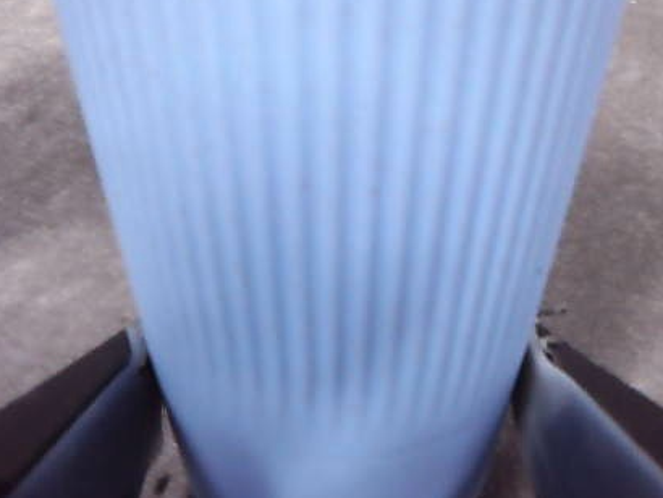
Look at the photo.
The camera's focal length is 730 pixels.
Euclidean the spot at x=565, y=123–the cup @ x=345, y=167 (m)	0.025
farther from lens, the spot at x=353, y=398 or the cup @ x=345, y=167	spot at x=353, y=398
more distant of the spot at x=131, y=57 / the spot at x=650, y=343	spot at x=650, y=343
